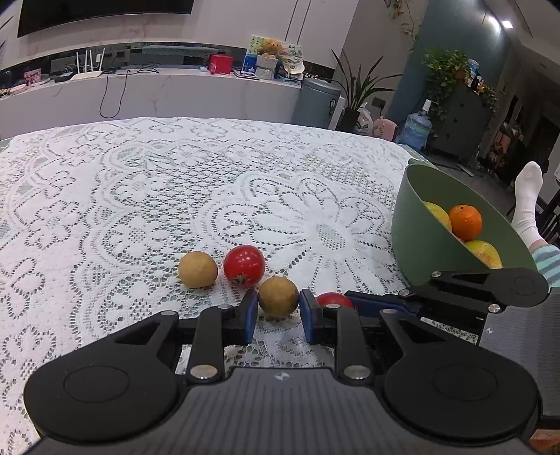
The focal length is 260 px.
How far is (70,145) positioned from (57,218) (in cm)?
17.7

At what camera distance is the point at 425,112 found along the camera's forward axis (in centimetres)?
208.5

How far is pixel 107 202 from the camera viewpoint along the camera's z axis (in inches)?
8.42

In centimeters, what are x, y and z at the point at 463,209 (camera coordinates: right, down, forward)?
(20.6, -2.7, 24.3)

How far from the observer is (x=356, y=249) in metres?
0.254

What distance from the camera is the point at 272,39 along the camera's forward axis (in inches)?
57.16

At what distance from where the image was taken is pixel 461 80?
1925 mm

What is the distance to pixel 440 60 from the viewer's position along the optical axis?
6.124 ft

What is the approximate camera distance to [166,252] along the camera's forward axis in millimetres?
192

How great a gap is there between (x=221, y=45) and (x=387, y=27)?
4.713 ft

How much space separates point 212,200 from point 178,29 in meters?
1.682

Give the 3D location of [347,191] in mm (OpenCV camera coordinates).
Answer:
(90, -56, 343)

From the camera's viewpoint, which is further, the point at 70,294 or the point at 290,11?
the point at 290,11

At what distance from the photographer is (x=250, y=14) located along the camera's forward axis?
1.284 meters

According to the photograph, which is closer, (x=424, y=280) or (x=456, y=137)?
(x=424, y=280)

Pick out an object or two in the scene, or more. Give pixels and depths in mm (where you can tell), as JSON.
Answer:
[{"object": "lace tablecloth", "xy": [245, 182]}, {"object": "small tan round fruit", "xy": [278, 296], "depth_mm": 149}, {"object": "long counter", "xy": [157, 90], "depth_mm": 1235}, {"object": "green bowl", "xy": [417, 223], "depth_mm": 197}]

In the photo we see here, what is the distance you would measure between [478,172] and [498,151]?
46.20 inches

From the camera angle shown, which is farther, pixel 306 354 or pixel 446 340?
pixel 306 354
